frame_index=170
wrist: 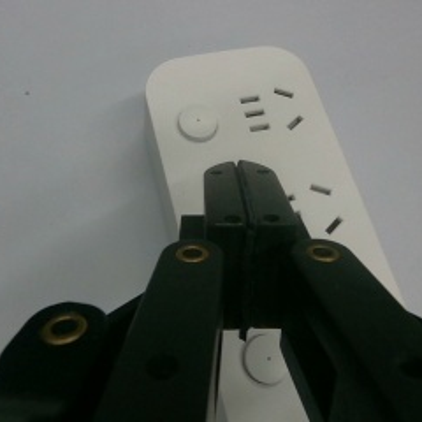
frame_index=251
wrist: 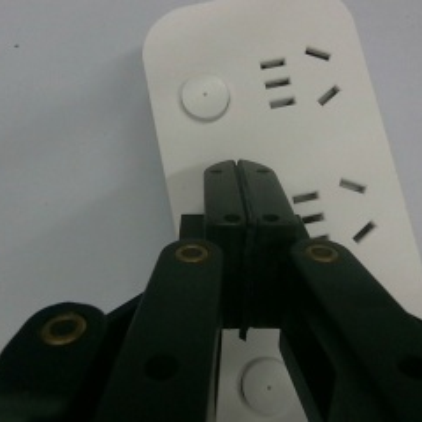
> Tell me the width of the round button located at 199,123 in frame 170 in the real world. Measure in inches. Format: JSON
{"estimate_in": 0.6}
